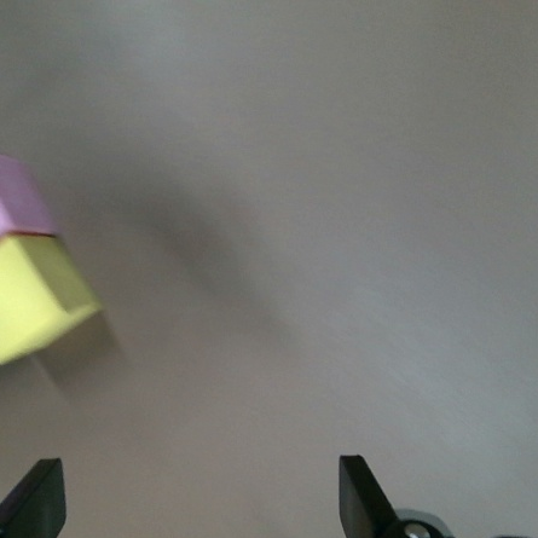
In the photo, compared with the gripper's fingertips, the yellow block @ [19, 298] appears higher.
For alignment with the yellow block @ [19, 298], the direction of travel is left.
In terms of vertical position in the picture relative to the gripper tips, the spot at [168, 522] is further down.
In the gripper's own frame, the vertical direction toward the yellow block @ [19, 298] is up.
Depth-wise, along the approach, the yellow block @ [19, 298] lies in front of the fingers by 15 cm.
